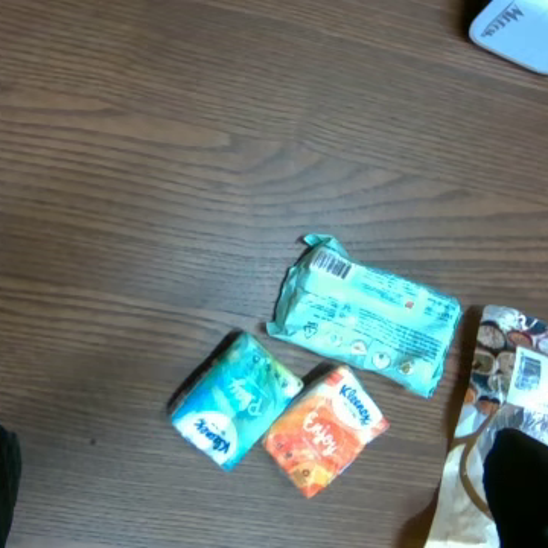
[request] to reach the pale green wipes packet do the jaws go right?
[reply] Yes
[request] Approach-axis distance from fingertips to the pale green wipes packet, please. Answer in cm. Just the number.
[reply] 21.4
